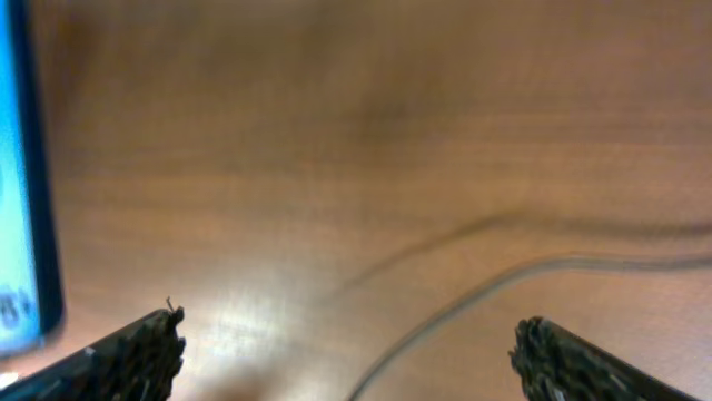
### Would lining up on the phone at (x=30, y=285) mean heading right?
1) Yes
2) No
2) No

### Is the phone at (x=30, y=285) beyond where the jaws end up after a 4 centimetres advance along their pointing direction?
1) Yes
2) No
2) No

